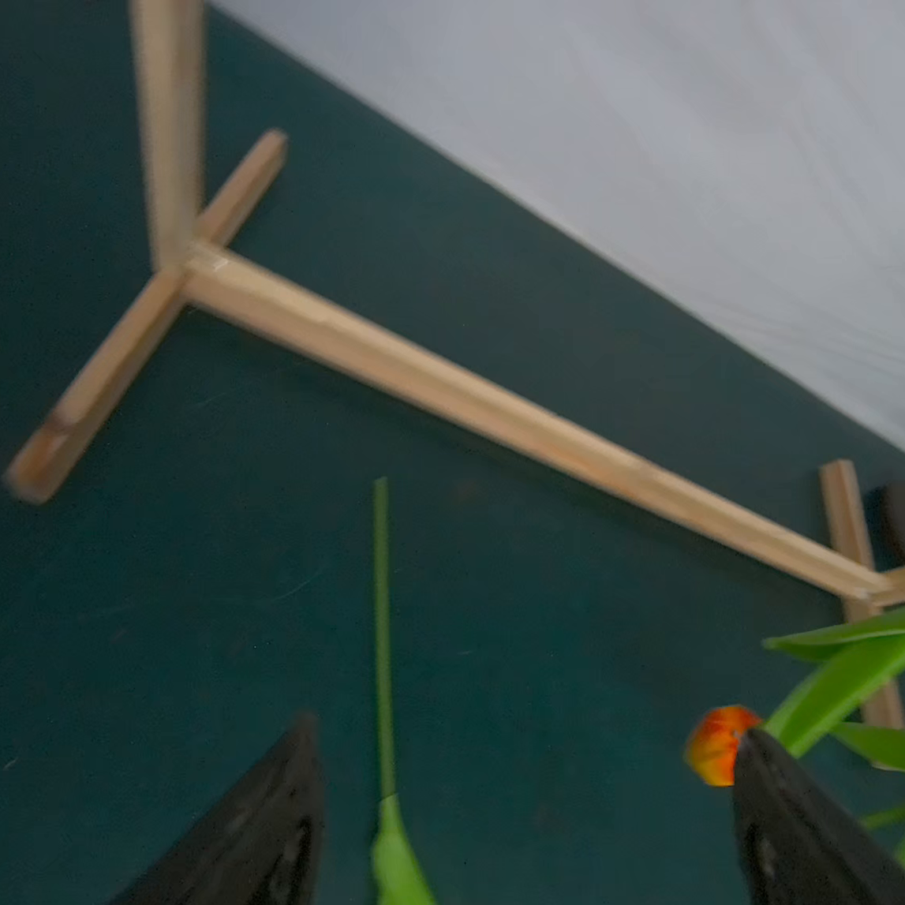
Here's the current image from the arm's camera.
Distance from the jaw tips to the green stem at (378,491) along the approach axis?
22.1cm
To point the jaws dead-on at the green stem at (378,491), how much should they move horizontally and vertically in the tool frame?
left by 9.4cm and down by 7.6cm
